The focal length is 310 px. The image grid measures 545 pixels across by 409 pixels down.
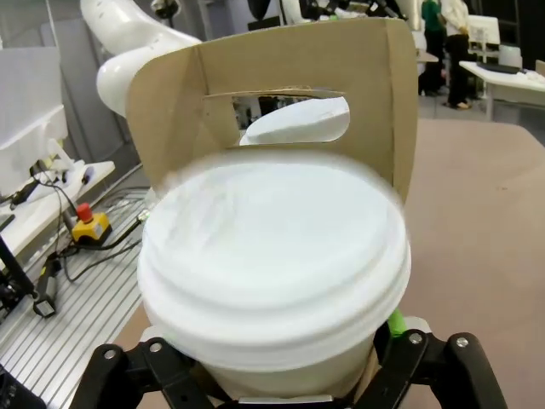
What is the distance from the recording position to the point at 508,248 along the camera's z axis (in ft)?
0.89

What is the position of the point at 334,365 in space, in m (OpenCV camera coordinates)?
(0.018, 0.045, 0.083)

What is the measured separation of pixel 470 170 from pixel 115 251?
74.8cm

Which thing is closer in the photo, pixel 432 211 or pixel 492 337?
pixel 492 337

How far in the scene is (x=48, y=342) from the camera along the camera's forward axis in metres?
0.46

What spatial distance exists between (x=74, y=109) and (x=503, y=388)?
391.2 centimetres

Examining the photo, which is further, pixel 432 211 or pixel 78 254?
pixel 78 254

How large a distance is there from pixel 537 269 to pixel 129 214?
0.88m

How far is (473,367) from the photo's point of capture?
0.07 metres

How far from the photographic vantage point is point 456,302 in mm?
238

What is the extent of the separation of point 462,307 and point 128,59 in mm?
601

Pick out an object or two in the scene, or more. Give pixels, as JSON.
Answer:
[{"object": "carrier handle", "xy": [169, 111]}]

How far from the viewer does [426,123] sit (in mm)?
618

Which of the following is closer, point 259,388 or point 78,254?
point 259,388

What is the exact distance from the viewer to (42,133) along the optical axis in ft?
2.38

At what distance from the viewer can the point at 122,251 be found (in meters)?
0.65

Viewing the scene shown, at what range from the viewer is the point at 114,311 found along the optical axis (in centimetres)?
51.4

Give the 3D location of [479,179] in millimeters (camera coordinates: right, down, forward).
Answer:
(313, -49, 396)
